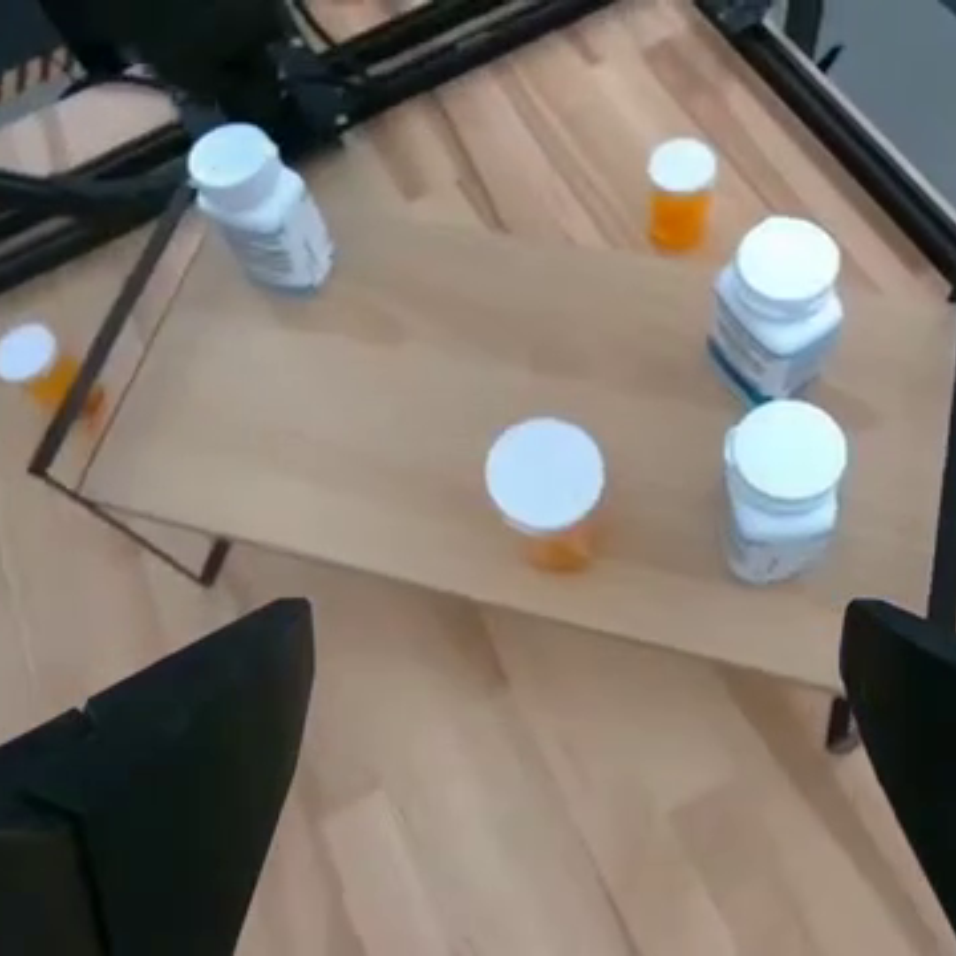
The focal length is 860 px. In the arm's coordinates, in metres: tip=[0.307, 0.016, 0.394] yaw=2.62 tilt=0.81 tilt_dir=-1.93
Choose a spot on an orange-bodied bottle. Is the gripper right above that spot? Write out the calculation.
Orange-bodied bottle: at (545, 474)
Going straight down, the gripper lands at: (647, 827)
Gap right in the picture ~ -0.028 m
Gap up in the picture ~ 0.112 m
Picture right, in the arm's axes = (cos(yaw), sin(yaw)) = (cos(2.62), sin(2.62)) = (-0.867, 0.498)
Picture up, in the arm's axes = (-sin(yaw), cos(yaw)) = (-0.498, -0.867)
Move = gap right * picture right + gap up * picture up = -0.028 * (-0.867, 0.498) + 0.112 * (-0.498, -0.867) = (-0.032, -0.111) m
Target = tip + move = (0.307, 0.016) + (-0.032, -0.111) = (0.275, -0.095) m
Length of the move = sqrt((-0.032)**2 + (-0.111)**2) = 0.116 m
Lined up (within 0.02 m)? 0.116 >= 0.02, so no
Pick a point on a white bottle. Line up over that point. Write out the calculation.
White bottle: at (787, 447)
Going straight down, the gripper lands at: (647, 827)
Gap right in the picture ~ 0.061 m
Gap up in the picture ~ 0.113 m
Picture right, in the arm's axes = (cos(yaw), sin(yaw)) = (cos(2.62), sin(2.62)) = (-0.867, 0.498)
Picture up, in the arm's axes = (-sin(yaw), cos(yaw)) = (-0.498, -0.867)
Move = gap right * picture right + gap up * picture up = 0.061 * (-0.867, 0.498) + 0.113 * (-0.498, -0.867) = (-0.109, -0.068) m
Target = tip + move = (0.307, 0.016) + (-0.109, -0.068) = (0.198, -0.052) m
Length of the move = sqrt((-0.109)**2 + (-0.068)**2) = 0.128 m
Lined up before moving (within 0.02 m)? 0.128 >= 0.02, so no
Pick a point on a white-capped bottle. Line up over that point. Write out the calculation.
White-capped bottle: at (256, 197)
Going straight down, the gripper lands at: (647, 827)
Gap right in the picture ~ -0.161 m
Gap up in the picture ~ 0.262 m
Picture right, in the arm's axes = (cos(yaw), sin(yaw)) = (cos(2.62), sin(2.62)) = (-0.867, 0.498)
Picture up, in the arm's axes = (-sin(yaw), cos(yaw)) = (-0.498, -0.867)
Move = gap right * picture right + gap up * picture up = -0.161 * (-0.867, 0.498) + 0.262 * (-0.498, -0.867) = (0.009, -0.307) m
Target = tip + move = (0.307, 0.016) + (0.009, -0.307) = (0.316, -0.291) m
Length of the move = sqrt(0.009**2 + (-0.307)**2) = 0.307 m
Lined up before moving (within 0.02 m)? 0.307 >= 0.02, so no
